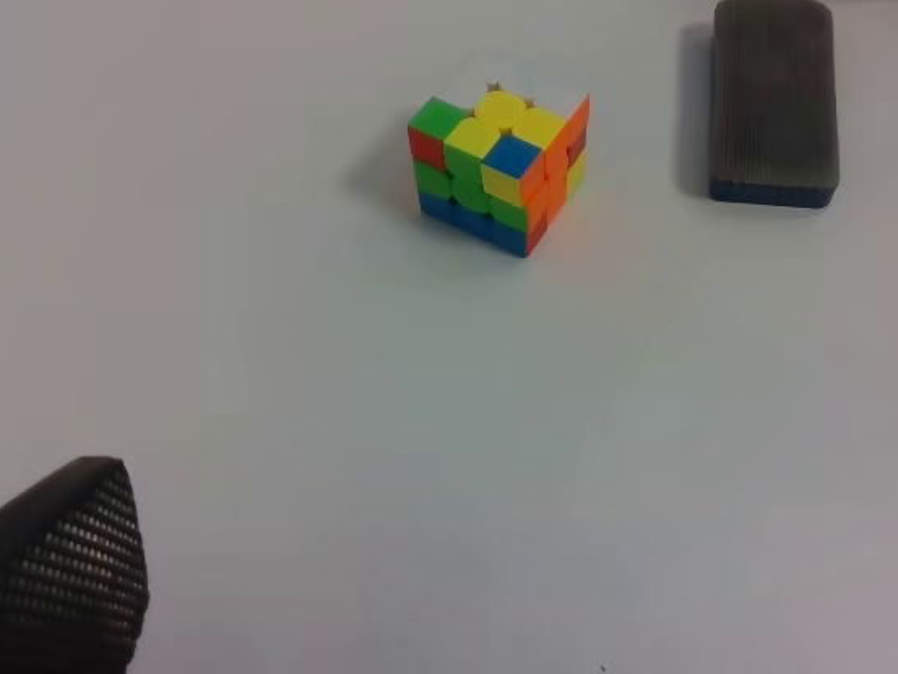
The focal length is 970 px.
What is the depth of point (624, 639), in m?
0.231
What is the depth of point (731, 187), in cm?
30.4
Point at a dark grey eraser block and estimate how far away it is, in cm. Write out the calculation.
Position in the image: (773, 99)
Endpoints: (710, 101), (835, 101)
Size in pixels = 835 - 710 = 125 px
Actual size ≈ 3.9 cm
Distance from the camera = focal length × actual size / size in pixels = 970 × 3.9 / 125 = 30.3 cm
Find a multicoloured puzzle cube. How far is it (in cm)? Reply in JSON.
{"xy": [497, 171], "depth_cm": 26.9}
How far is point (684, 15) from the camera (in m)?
0.362
